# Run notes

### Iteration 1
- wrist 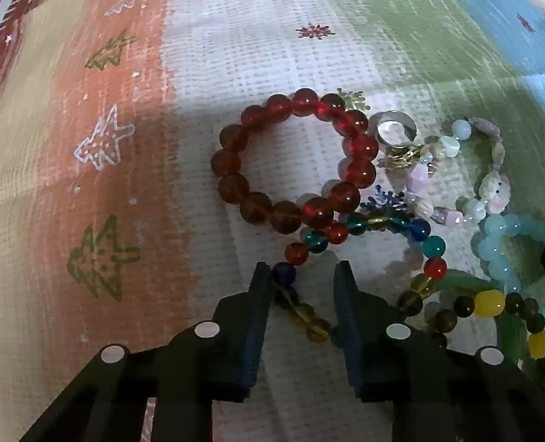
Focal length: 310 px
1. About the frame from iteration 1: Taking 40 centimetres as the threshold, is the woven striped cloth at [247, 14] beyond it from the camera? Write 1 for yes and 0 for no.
0

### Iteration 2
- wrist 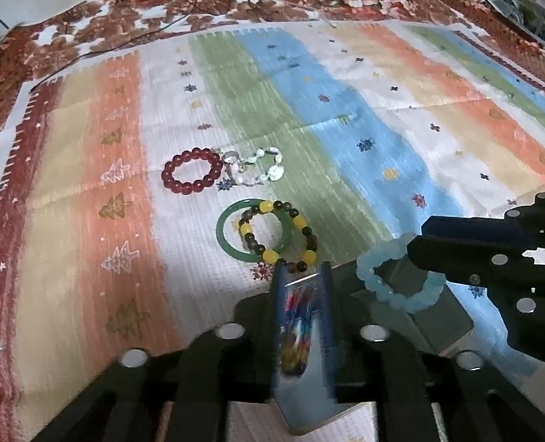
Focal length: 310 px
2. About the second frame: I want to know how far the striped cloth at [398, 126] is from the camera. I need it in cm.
Somewhere near 42.5 centimetres.

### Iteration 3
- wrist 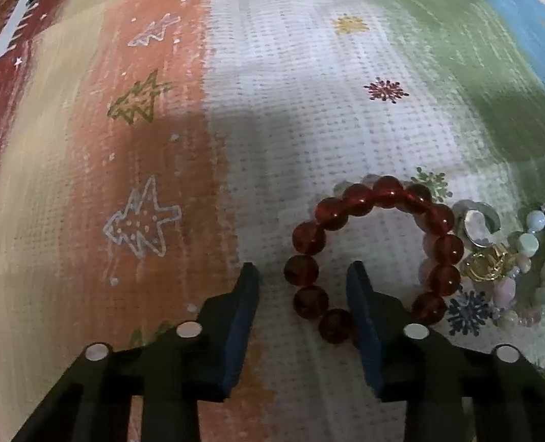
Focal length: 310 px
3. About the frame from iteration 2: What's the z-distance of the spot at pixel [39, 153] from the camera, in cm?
Approximately 39.0 centimetres.

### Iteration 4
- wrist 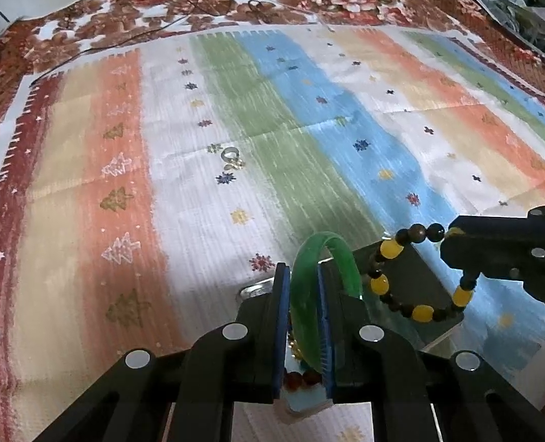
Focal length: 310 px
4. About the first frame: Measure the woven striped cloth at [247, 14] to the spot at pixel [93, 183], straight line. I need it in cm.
Roughly 14.0 centimetres in a straight line.
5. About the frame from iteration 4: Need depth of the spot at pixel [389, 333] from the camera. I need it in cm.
It's 7.7 centimetres away.
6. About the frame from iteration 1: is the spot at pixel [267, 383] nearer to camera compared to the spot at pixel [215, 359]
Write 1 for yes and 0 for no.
0
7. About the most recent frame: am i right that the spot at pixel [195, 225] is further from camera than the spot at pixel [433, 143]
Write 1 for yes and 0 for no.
0
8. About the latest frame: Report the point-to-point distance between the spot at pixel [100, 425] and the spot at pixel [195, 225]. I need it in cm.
Straight line: 27.4 centimetres.
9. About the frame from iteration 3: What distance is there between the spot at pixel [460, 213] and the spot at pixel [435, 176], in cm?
I'd say 2.1 centimetres.
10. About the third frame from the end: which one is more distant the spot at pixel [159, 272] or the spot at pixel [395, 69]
That would be the spot at pixel [395, 69].
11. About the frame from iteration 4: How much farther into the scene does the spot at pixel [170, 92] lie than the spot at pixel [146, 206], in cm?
The spot at pixel [170, 92] is farther by 14.8 centimetres.
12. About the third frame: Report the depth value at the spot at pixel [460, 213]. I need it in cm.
About 12.2 centimetres from the camera.
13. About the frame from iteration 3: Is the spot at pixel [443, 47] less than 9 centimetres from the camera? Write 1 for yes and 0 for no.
0
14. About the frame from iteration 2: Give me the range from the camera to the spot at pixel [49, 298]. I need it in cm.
Close to 25.4 centimetres.
